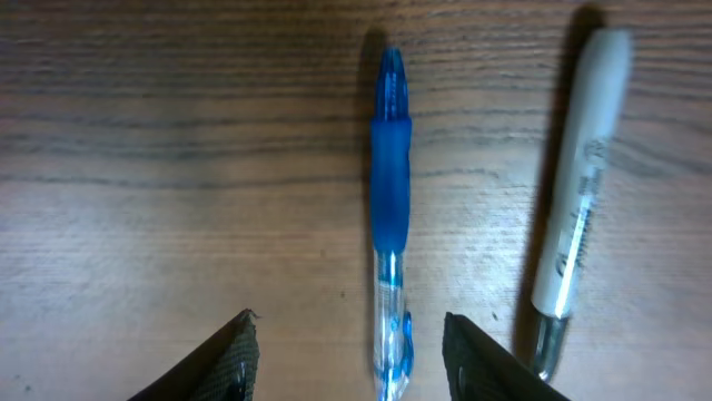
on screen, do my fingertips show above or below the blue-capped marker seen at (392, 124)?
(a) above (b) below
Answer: (b) below
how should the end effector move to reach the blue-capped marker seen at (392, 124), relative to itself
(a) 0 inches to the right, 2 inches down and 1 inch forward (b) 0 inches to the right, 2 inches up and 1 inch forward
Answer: (b) 0 inches to the right, 2 inches up and 1 inch forward
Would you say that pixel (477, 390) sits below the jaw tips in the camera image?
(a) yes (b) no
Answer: (a) yes
